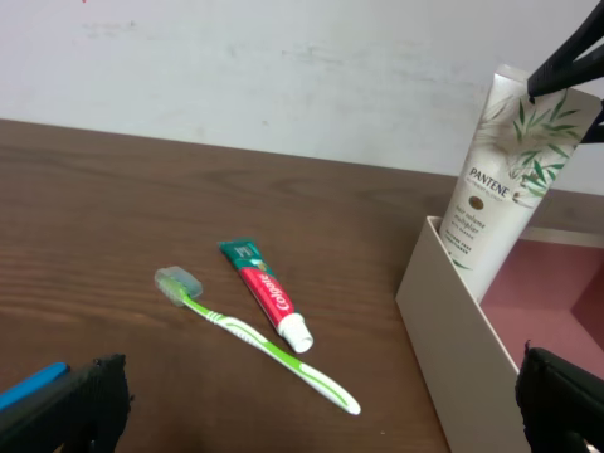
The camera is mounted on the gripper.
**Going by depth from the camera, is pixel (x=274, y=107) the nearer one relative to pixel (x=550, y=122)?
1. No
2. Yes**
1

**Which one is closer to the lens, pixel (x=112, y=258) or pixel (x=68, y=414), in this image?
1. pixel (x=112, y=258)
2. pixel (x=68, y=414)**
2

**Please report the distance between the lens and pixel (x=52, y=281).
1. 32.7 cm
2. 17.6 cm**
1

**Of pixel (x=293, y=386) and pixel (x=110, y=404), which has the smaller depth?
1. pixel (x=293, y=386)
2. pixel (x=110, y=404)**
2

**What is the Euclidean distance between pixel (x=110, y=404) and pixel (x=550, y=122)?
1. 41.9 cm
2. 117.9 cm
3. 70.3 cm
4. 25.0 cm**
4

